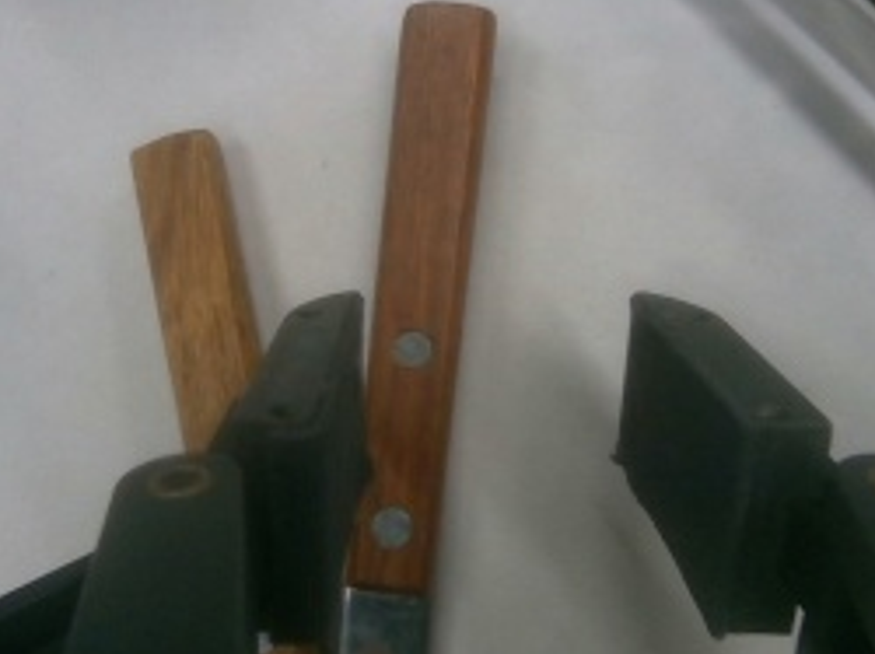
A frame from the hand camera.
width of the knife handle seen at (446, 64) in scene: 14 millimeters.
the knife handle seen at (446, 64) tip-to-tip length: 96 millimeters.
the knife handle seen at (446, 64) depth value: 130 millimeters.
